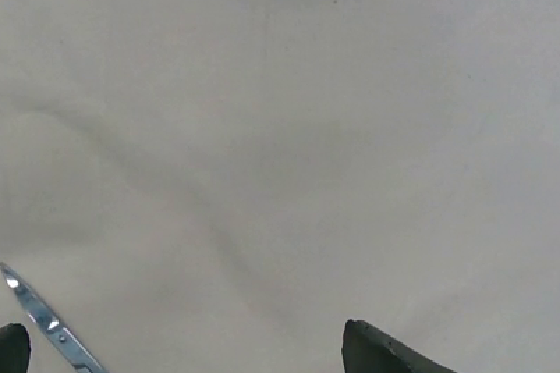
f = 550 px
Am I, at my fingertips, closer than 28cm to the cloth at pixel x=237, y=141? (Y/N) Y
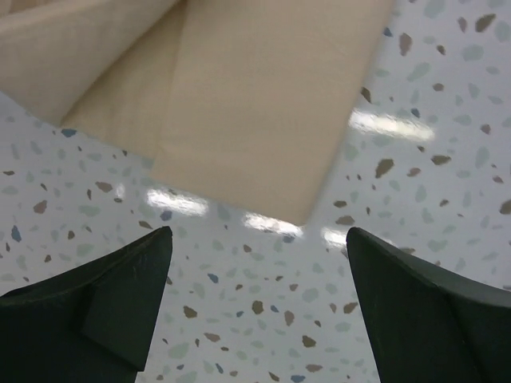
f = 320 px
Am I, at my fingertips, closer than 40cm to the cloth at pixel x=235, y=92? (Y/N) Y
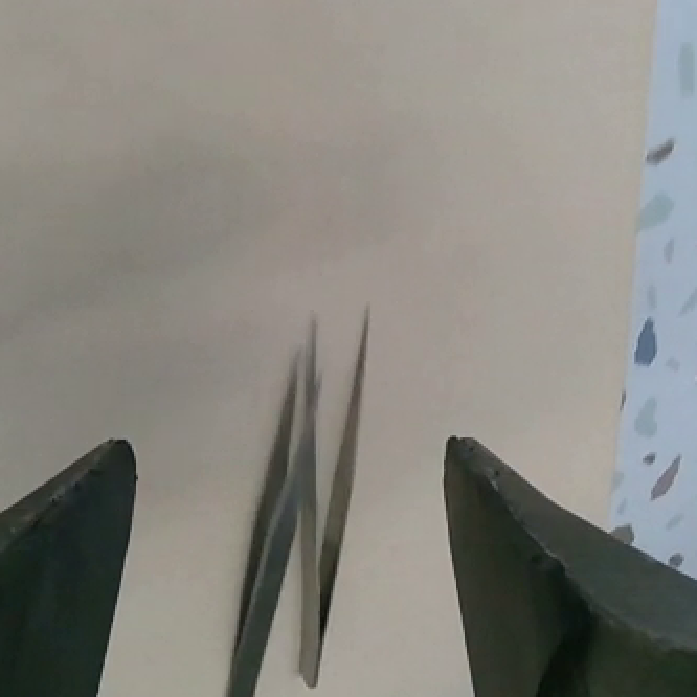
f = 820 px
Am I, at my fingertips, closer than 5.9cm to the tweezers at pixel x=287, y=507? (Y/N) N
